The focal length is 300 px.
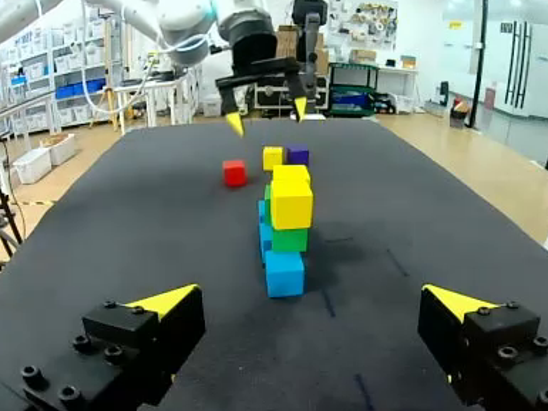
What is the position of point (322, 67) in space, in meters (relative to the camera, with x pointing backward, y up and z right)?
(-3.482, 1.741, 0.570)

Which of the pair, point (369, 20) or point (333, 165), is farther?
point (369, 20)

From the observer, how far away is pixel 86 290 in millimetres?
248

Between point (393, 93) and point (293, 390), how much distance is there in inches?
195.43

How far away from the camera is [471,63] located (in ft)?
11.22

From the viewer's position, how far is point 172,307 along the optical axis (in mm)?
88

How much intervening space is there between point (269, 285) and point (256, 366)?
72 millimetres

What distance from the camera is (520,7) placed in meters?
2.17

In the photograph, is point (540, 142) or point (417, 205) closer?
point (417, 205)

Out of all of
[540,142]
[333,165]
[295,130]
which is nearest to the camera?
[333,165]

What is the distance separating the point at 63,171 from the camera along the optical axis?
97.18 inches

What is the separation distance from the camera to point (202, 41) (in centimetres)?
48.6

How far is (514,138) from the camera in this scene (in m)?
2.88

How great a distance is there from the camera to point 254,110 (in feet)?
12.95

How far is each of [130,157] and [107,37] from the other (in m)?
4.14

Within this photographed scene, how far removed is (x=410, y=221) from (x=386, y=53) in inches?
183.19

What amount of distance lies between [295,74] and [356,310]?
363mm

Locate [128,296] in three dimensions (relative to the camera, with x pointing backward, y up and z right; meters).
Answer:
(-0.249, -0.085, -0.137)

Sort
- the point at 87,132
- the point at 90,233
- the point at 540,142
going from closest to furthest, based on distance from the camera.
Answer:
the point at 90,233, the point at 540,142, the point at 87,132

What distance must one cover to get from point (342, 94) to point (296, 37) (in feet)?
5.18

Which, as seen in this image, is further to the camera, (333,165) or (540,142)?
(540,142)

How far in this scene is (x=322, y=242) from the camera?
32.0cm

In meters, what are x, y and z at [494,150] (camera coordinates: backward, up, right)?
(-2.812, 0.634, 2.576)
